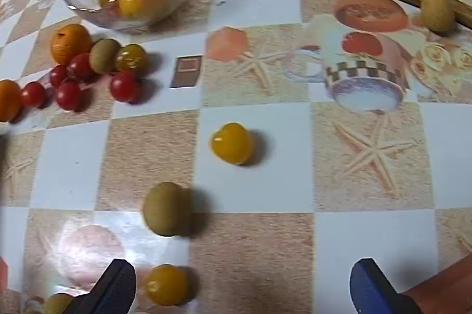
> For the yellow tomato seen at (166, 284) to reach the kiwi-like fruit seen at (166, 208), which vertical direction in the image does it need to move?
Up.
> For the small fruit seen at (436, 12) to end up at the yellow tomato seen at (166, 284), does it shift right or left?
Left.
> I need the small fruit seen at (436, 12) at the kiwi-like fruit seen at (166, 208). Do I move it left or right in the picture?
Left.
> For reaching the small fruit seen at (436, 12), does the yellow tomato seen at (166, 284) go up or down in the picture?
Up.
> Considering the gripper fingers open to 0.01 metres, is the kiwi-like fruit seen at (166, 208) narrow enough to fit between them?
No.
